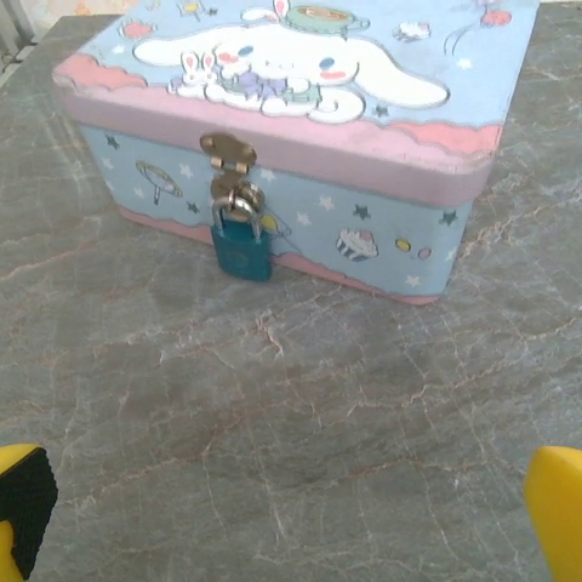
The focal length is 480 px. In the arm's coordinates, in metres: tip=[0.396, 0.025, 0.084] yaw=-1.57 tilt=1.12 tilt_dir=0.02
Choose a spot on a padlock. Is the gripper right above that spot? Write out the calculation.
Padlock: pixel (243, 252)
Going straight down, the gripper lands at: (300, 543)
Error right in the picture ≈ -0.021 m
Error up in the picture ≈ 0.108 m
Picture right, in the arm's axes = (cos(yaw), sin(yaw)) = (cos(-1.57), sin(-1.57)) = (0.001, -1.000)
Picture up, in the arm's axes = (-sin(yaw), cos(yaw)) = (1.000, 0.001)
Move = error right × picture right + error up × picture up = -0.021 × (0.001, -1.000) + 0.108 × (1.000, 0.001) = (0.108, 0.021) m
New position = tip + move = (0.396, 0.025) + (0.108, 0.021) = (0.504, 0.046) m
Distance to move = √(0.108² + 0.021²) = 0.110 m
Lined up (within 0.02 m)? 0.110 ≥ 0.02, so no
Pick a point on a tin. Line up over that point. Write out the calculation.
Tin: pixel (409, 212)
Going straight down, the gripper lands at: (300, 543)
Error right in the picture ≈ 0.040 m
Error up in the picture ≈ 0.089 m
Picture right, in the arm's axes = (cos(yaw), sin(yaw)) = (cos(-1.57), sin(-1.57)) = (0.001, -1.000)
Picture up, in the arm's axes = (-sin(yaw), cos(yaw)) = (1.000, 0.001)
Move = error right × picture right + error up × picture up = 0.040 × (0.001, -1.000) + 0.089 × (1.000, 0.001) = (0.089, -0.040) m
New position = tip + move = (0.396, 0.025) + (0.089, -0.040) = (0.485, -0.015) m
Distance to move = √(0.089² + (-0.040)²) = 0.098 m
Lined up before moving (within 0.02 m)? 0.098 ≥ 0.02, so no
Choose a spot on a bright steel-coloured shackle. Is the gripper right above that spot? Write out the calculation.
Bright steel-coloured shackle: pixel (240, 203)
Going straight down, the gripper lands at: (300, 543)
Error right in the picture ≈ -0.019 m
Error up in the picture ≈ 0.110 m
Picture right, in the arm's axes = (cos(yaw), sin(yaw)) = (cos(-1.57), sin(-1.57)) = (0.001, -1.000)
Picture up, in the arm's axes = (-sin(yaw), cos(yaw)) = (1.000, 0.001)
Move = error right × picture right + error up × picture up = -0.019 × (0.001, -1.000) + 0.110 × (1.000, 0.001) = (0.110, 0.019) m
New position = tip + move = (0.396, 0.025) + (0.110, 0.019) = (0.506, 0.044) m
Distance to move = √(0.110² + 0.019²) = 0.112 m
Lined up (within 0.02 m)? 0.112 ≥ 0.02, so no
